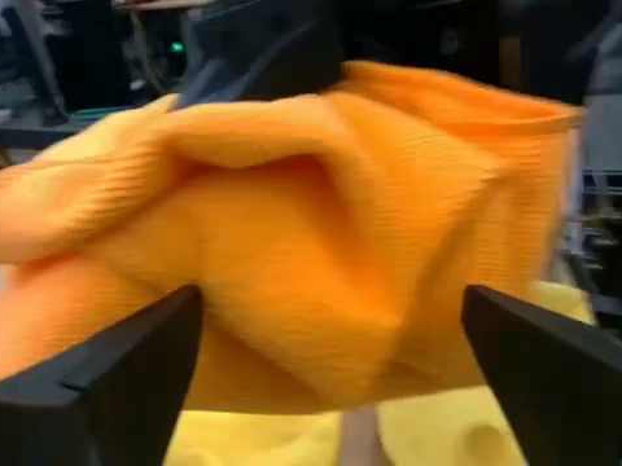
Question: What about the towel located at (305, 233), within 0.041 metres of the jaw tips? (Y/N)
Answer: Y

